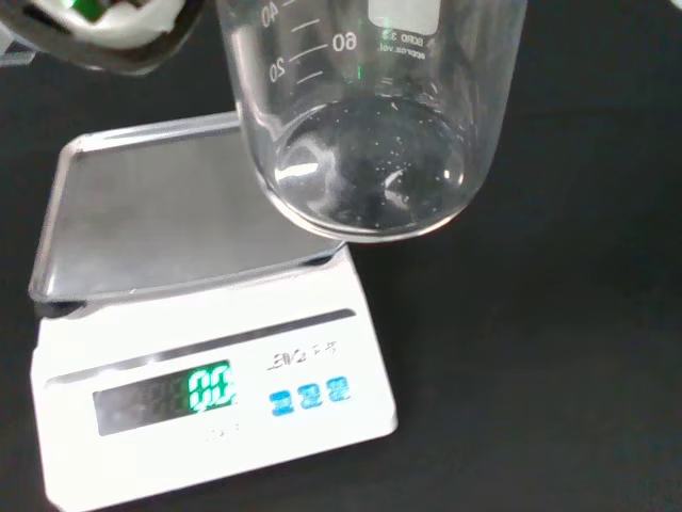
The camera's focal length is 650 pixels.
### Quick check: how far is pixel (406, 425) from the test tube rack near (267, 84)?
I can't see the test tube rack here.

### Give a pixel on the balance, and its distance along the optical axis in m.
(201, 341), 0.368 m

